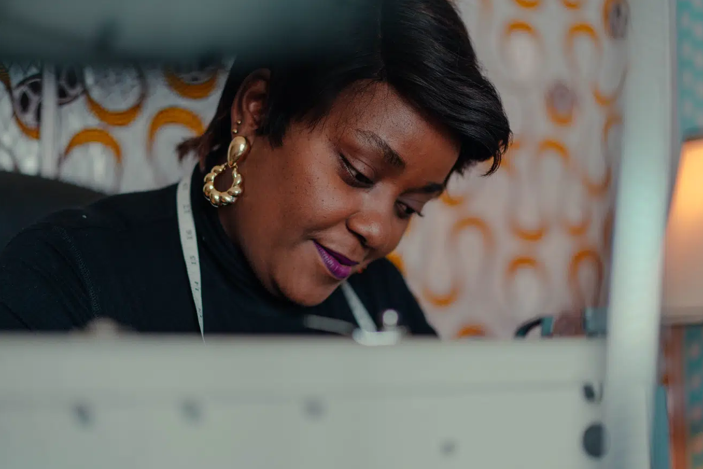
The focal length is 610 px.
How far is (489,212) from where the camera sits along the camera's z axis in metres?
0.66

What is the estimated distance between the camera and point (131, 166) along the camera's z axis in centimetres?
56

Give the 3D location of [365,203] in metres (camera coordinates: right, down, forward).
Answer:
(0.01, -0.03, 0.54)

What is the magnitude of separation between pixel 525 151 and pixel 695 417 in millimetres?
952

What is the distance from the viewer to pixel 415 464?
0.30 m

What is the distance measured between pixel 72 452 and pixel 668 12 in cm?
38

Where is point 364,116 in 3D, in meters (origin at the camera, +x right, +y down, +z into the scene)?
(0.01, -0.10, 0.53)

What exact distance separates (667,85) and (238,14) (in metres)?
0.31

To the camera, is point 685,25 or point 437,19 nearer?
point 437,19

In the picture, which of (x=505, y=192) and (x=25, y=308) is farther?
(x=505, y=192)

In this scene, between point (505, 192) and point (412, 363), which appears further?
point (505, 192)

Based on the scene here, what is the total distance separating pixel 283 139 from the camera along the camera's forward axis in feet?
1.85

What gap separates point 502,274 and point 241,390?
0.43 m

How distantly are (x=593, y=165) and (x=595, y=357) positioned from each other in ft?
1.14

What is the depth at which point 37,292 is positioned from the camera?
0.45 meters

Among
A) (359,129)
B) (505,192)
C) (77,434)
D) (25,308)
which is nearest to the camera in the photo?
(77,434)

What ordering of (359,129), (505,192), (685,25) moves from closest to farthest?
(359,129)
(505,192)
(685,25)

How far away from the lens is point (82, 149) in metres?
0.53

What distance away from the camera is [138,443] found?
27 centimetres

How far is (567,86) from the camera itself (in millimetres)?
673

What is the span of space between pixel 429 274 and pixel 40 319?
0.43 m

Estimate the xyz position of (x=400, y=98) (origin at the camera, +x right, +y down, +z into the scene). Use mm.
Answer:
(42, -118, 530)

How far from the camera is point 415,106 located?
530mm
